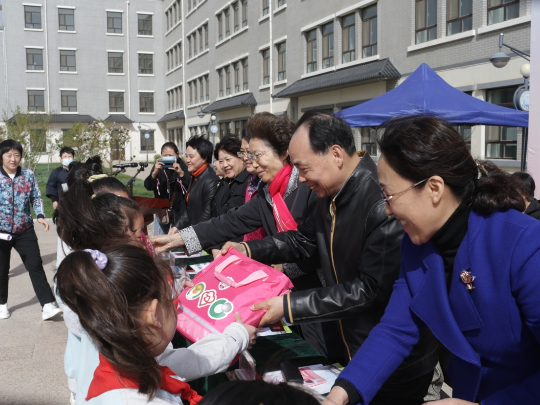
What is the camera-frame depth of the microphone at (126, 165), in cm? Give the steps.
Edge pixels: (112, 166), (138, 164)
Real span across the line of sight ≈ 31.4 cm
Span in the image = √((138 − 112)² + (166 − 164)²) = 26 px
Focal length ≈ 530 px
Depth = focal length × real span ÷ span in the image = 530 × 31.4 ÷ 26 = 640.1 cm
